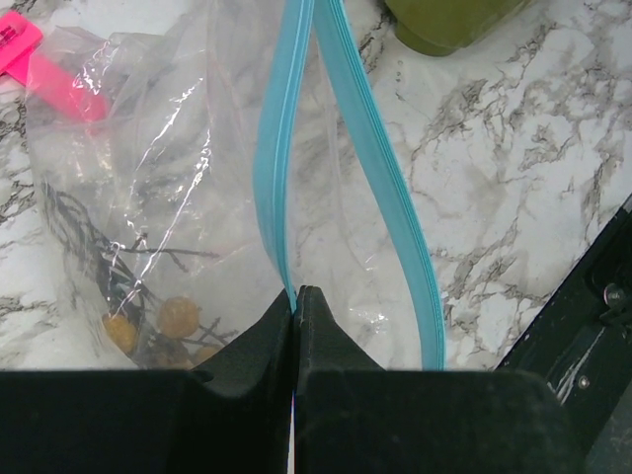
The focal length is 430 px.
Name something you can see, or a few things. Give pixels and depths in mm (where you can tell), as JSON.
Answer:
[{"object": "bag", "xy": [144, 197], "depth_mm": 306}, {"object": "blue-teal zipper", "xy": [277, 148]}]

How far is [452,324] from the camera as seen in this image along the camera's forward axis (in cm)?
37.8

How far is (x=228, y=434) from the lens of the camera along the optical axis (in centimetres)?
4.8

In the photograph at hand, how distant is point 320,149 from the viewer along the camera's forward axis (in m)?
0.367

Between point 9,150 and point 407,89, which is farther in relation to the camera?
point 407,89

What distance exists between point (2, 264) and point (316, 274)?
8.54 inches

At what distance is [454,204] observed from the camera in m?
0.401

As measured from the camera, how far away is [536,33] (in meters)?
0.479

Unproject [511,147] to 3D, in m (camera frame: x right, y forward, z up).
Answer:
(0.200, 0.436, 0.091)

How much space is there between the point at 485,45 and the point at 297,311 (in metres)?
0.441

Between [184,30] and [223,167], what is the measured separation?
4.83 inches

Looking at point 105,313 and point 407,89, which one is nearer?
point 105,313

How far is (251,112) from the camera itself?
33.0 cm

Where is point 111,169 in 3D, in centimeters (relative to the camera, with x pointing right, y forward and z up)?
(-14.5, 30.4, 4.8)

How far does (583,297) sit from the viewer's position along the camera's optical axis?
0.429 metres

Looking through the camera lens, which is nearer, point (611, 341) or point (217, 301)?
point (217, 301)

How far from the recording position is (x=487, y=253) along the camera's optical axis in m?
0.403

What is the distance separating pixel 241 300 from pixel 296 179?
110 mm
